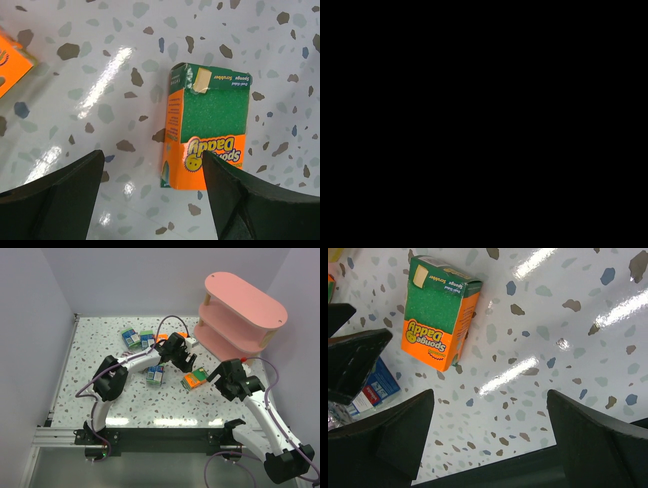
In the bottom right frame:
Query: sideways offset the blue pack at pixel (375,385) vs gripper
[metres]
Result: Just about 0.196m to the left.
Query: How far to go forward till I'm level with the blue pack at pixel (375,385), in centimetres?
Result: Something like 11.1cm.
